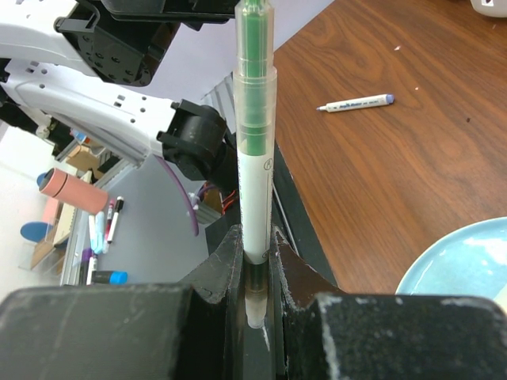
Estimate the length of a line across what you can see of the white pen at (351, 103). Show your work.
Real span: about 11.1 cm
Opposite edges: (317, 108), (394, 98)
Apparent span = sqrt((394 - 317)^2 + (108 - 98)^2) = 78 px
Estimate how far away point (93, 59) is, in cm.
24.9
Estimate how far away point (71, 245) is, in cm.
77.9
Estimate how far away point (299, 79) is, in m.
0.535
